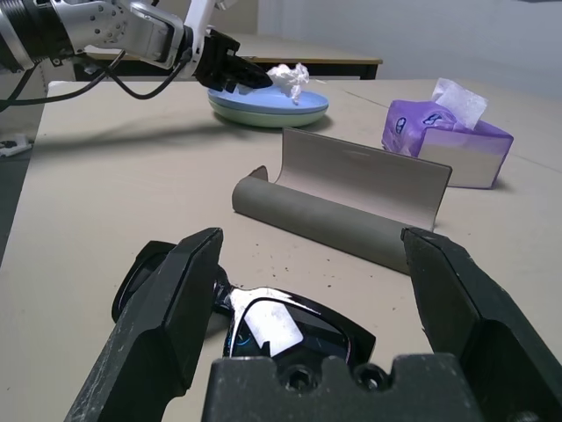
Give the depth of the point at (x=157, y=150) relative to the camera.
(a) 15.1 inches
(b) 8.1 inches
a
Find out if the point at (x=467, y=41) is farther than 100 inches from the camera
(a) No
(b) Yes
a
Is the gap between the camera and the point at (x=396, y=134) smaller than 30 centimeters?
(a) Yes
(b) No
b
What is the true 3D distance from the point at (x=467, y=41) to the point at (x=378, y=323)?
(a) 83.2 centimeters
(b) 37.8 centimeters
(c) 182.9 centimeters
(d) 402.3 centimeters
c
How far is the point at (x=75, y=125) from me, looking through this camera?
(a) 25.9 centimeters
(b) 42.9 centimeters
b
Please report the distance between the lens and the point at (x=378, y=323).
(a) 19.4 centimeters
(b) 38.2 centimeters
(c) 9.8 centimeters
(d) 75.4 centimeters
a
